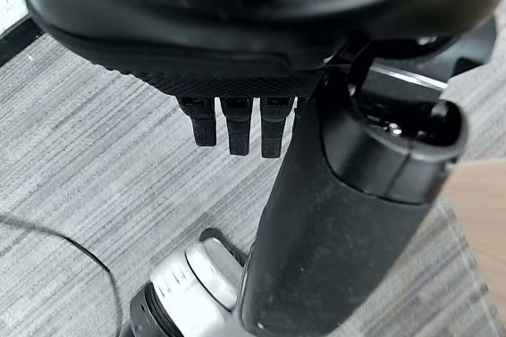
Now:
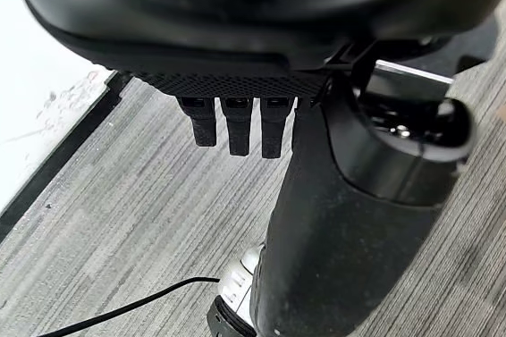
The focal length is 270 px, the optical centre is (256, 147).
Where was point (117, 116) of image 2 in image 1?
[40, 50]
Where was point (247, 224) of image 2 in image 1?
[163, 215]
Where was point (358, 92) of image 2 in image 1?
on the gripper
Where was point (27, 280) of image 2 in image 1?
out of view
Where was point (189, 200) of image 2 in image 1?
[107, 174]
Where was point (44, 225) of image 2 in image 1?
out of view
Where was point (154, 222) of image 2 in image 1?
[62, 187]
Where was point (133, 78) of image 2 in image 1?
hidden
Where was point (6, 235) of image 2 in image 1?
out of view
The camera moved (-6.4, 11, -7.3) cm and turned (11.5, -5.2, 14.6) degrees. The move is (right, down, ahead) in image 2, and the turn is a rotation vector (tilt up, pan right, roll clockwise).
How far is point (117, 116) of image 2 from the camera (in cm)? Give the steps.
Match in image 1: (40, 50)
Lens distortion: small
With the camera's turn undone = (40, 50) rotated by (-11.5, 5.2, -14.6) degrees = (74, 160)
Disparity in y = 160 - 116 = 44 px
Pixels from centre = 160 - 147 = 13 px
Depth = (focal length * move down - pixels from centre * move ahead) / disparity = (270 * 11 - 13 * (-7.3)) / 44 = (2970 - (-94.9)) / 44 = 3064.9 / 44 = 69.7 cm
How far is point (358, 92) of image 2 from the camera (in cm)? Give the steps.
Match in image 1: it moves with the camera, so can't triangulate
Depth by eye ≈ 6.0 cm
